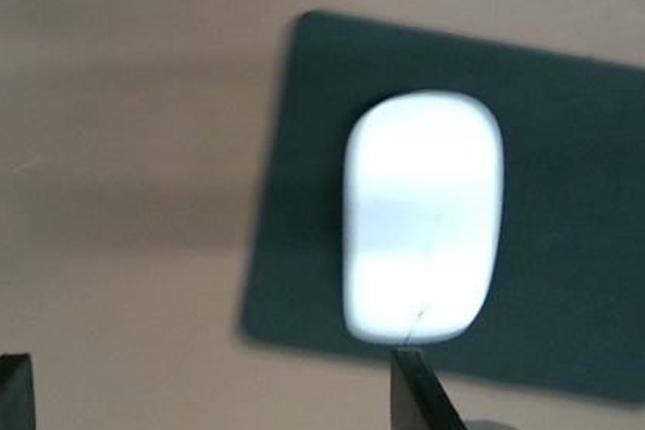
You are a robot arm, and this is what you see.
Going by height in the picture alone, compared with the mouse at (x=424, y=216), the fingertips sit lower.
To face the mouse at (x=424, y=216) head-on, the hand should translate 8 cm to the right and 2 cm up.
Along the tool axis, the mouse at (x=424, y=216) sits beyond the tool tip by 8 cm.
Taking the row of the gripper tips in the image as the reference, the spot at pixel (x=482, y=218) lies above it.
